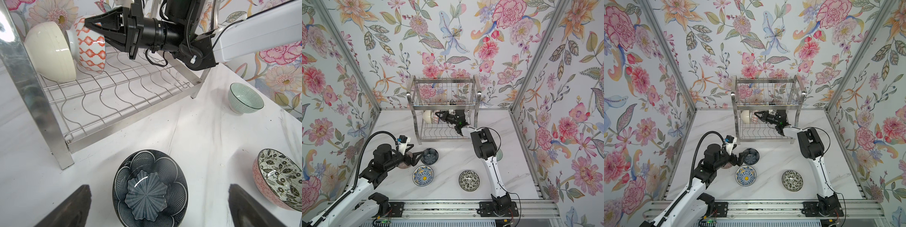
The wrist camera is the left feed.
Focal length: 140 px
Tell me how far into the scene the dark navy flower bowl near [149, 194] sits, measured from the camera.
254 millimetres
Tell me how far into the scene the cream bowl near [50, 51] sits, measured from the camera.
273 millimetres
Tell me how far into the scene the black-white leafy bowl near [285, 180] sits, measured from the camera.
315 millimetres
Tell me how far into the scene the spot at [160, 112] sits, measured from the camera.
395 millimetres
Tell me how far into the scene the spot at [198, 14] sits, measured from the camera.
274 millimetres
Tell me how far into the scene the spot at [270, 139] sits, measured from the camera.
421 millimetres
